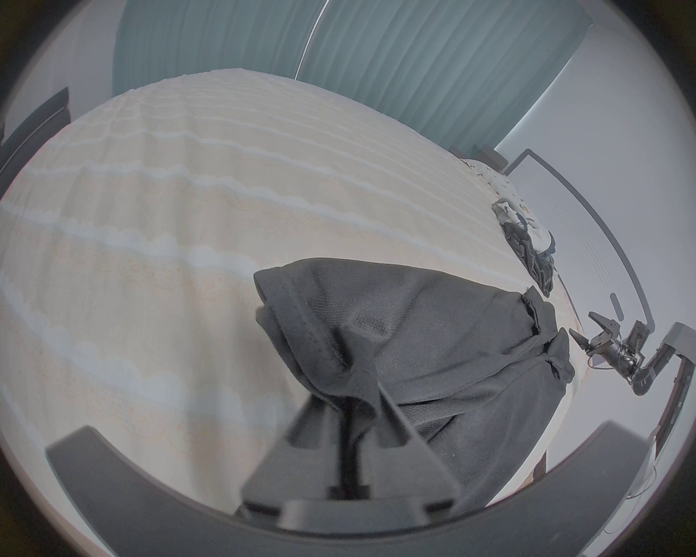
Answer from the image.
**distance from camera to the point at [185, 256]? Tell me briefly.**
0.093 m or so.

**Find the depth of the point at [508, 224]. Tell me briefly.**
0.481 m from the camera.

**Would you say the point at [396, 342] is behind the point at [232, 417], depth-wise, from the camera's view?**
Yes.

